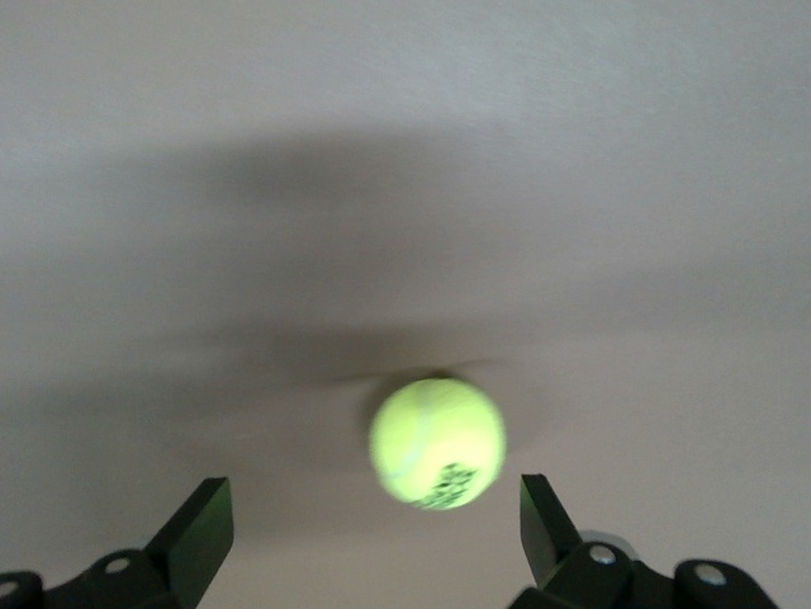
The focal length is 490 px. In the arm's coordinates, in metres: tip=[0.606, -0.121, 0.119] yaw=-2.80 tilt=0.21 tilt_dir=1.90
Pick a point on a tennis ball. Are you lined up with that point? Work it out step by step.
Tennis ball: at (437, 438)
Spot straight below the gripper: (387, 343)
Offset right in the image ≈ 0.025 m
Offset up in the image ≈ -0.028 m
Image right, in the arm's axes = (cos(yaw), sin(yaw)) = (cos(-2.80), sin(-2.80)) = (-0.942, -0.335)
Image up, in the arm's axes = (-sin(yaw), cos(yaw)) = (0.335, -0.942)
Move = offset right × image right + offset up × image up = 0.025 × (-0.942, -0.335) + (-0.028) × (0.335, -0.942) = (-0.033, 0.018) m
Goal = tip + move = (0.606, -0.121) + (-0.033, 0.018) = (0.573, -0.103) m
Distance to move = √((-0.033)² + 0.018²) = 0.038 m
Lined up (within 0.02 m)? 0.038 ≥ 0.02, so no
